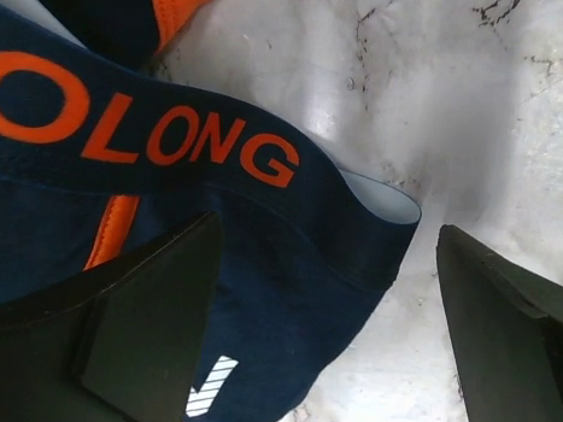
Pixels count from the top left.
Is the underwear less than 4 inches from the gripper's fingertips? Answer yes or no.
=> Yes
